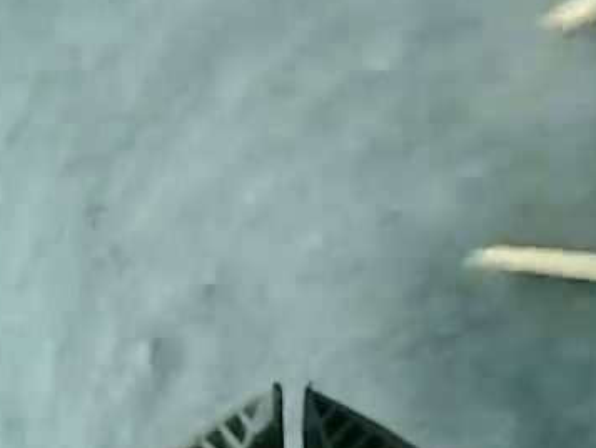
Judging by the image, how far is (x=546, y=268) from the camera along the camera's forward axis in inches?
6.35

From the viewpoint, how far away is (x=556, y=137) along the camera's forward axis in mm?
165

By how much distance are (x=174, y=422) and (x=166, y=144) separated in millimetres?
70

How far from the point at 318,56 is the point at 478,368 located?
0.273 ft

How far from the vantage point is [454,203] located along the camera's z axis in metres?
0.171

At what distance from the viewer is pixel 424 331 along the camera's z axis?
16.8 centimetres

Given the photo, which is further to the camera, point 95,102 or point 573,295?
point 95,102

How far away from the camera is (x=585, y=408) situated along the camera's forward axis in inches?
6.09

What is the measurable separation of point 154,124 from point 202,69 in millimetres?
19

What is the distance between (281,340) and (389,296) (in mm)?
28

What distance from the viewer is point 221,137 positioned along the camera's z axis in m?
0.193

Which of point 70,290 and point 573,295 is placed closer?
point 573,295

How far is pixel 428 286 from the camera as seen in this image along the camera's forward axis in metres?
0.170

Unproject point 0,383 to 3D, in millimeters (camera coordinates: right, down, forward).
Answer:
(-80, 43, 208)

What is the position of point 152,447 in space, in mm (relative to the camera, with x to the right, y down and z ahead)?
(-36, 55, 187)

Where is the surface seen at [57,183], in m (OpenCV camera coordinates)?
(-0.065, -0.011, 0.211)

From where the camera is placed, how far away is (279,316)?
0.592ft

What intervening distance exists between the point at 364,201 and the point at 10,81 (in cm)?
11.3

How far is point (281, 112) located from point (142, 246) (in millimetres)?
50

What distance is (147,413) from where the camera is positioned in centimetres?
19.0
